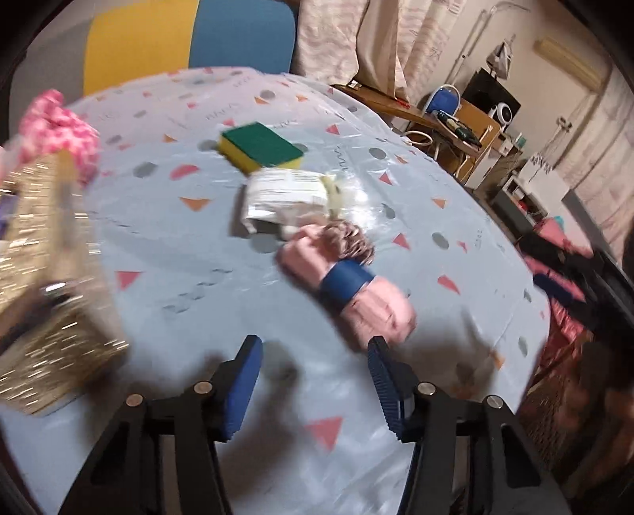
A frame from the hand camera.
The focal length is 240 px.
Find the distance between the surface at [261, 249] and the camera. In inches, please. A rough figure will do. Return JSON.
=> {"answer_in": 9}
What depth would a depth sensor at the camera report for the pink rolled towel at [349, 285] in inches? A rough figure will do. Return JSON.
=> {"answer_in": 8}
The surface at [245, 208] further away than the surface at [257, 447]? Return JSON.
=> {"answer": true}
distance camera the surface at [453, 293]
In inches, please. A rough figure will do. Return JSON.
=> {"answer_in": 10}
